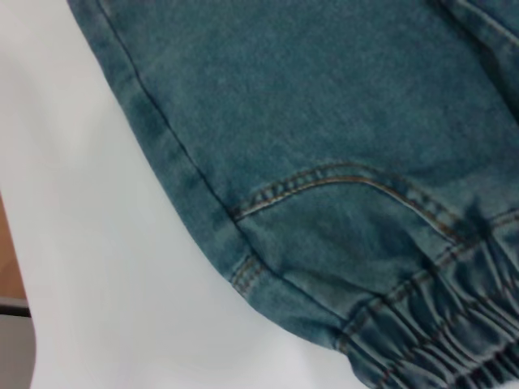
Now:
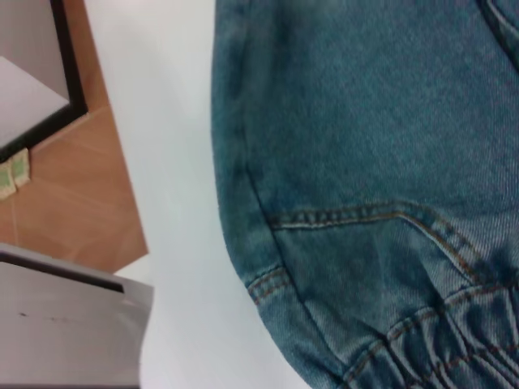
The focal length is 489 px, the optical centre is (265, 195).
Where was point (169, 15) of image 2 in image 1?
[50, 41]
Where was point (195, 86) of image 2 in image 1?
[80, 120]
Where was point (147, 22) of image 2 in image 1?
[28, 47]
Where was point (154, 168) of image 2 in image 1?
[38, 211]
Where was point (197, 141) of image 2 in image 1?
[83, 181]
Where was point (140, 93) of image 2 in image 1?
[22, 127]
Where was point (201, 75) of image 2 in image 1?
[86, 108]
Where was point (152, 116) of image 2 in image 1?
[34, 153]
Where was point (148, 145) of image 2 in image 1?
[31, 185]
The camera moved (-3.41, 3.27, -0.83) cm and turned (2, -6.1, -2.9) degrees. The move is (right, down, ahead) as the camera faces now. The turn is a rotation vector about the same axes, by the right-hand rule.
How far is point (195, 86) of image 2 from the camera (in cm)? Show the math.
Match in image 1: (80, 120)
Lens distortion: small
Corrected for the turn = (80, 120) rotated by (-2, 6.1, 2.9) degrees = (142, 132)
Shift in x = 142 - 195 = -53 px
Pixels from centre = 142 - 265 = -123 px
Depth = (focal length * move right - pixels from centre * move ahead) / shift = (489 * (-3.41) - (-123) * (-0.83)) / (-53) = (-1667.49 - 102.09) / (-53) = -1769.58 / (-53) = 33.4 cm
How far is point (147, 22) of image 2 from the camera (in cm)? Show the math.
Match in image 1: (28, 47)
Lens distortion: small
Corrected for the turn = (28, 47) rotated by (-2, 6.1, 2.9) degrees = (98, 61)
Shift in x = 98 - 147 = -49 px
Pixels from centre = 98 - 265 = -167 px
Depth = (focal length * move right - pixels from centre * move ahead) / shift = (489 * (-3.41) - (-167) * (-0.83)) / (-49) = (-1667.49 - 138.61) / (-49) = -1806.1 / (-49) = 36.9 cm
